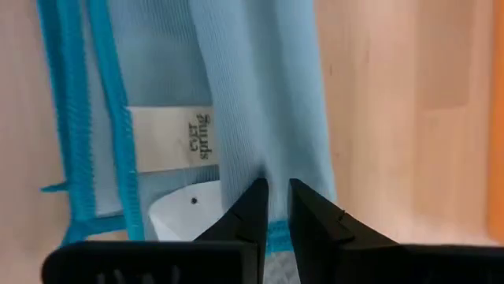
1. Across and up/down, how far is the blue towel at <264, 161> from where the TCP is pointing (m)?
0.006 left, then 0.010 up
2. What is the remaining forward travel for the fingers to reach the blue towel at <264, 161> (m)? Leave out the unit.
0.007
